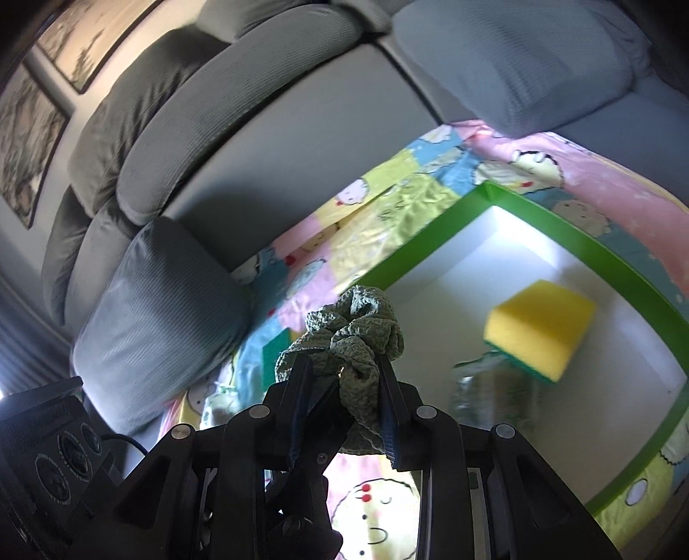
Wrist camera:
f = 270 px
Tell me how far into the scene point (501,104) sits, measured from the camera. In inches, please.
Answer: 12 inches
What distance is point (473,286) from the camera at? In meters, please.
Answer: 0.25 meters
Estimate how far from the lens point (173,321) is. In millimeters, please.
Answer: 431 millimeters
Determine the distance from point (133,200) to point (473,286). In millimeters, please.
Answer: 711 millimeters
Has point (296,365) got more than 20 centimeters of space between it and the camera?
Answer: no
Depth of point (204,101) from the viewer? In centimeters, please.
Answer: 39 centimeters
